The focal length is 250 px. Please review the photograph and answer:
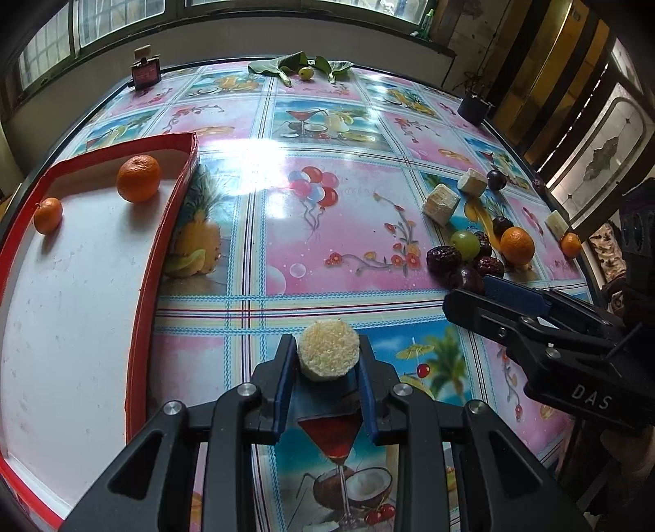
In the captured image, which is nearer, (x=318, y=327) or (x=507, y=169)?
(x=318, y=327)

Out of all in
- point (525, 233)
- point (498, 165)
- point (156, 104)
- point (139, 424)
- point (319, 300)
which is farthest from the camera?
point (498, 165)

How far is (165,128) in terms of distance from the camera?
0.210 metres

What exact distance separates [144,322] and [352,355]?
0.100 metres

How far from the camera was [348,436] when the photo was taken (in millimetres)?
111

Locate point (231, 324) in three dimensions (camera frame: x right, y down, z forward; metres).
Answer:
(-0.051, 0.026, 0.129)

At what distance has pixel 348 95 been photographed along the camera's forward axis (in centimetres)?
30.8

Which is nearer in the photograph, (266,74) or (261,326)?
(261,326)

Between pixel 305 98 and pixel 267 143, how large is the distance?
0.134m

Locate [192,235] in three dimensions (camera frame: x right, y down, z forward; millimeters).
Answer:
(-88, -27, 150)

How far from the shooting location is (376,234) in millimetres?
176

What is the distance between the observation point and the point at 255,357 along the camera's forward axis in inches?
4.85

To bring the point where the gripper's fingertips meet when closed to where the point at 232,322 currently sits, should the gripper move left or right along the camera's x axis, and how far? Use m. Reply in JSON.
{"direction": "left", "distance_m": 0.050}

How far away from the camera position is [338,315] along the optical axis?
0.468 feet

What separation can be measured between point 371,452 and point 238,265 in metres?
0.131

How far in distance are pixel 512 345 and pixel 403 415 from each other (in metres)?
0.062

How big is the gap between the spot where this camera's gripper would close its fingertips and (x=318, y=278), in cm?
4.0

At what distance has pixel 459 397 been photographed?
0.129 meters

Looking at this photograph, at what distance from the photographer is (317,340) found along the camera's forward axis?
10.6 cm

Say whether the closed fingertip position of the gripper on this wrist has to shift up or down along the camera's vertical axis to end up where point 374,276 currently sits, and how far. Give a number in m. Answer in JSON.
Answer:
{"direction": "up", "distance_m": 0.035}

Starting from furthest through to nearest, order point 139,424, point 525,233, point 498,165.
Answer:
point 498,165 > point 525,233 > point 139,424

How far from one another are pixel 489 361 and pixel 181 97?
470 mm

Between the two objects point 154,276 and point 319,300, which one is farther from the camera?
point 319,300

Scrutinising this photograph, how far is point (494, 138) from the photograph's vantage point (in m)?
0.376

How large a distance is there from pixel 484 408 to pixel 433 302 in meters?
0.101

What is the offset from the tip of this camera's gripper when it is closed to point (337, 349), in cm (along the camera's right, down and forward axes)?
(0.6, -0.4, -2.5)

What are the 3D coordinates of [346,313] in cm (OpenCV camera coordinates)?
(1.3, 2.1, 14.4)
